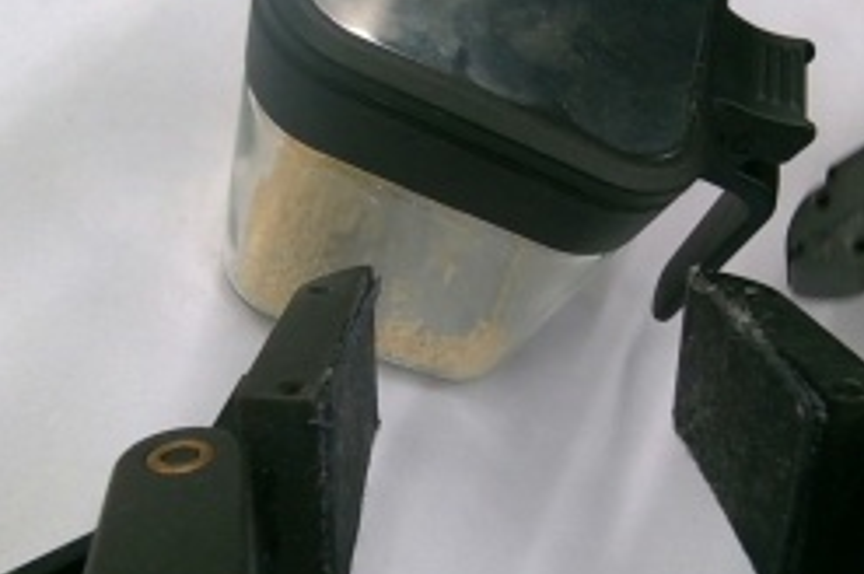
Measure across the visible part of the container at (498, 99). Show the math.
Physical size ~ 9.7 cm
Opposite edges: (239, 138), (806, 138)
Size in pixels = 806 - 239 = 567 px
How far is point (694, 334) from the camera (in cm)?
10.1
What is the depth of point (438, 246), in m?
0.14
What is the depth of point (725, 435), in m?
0.09
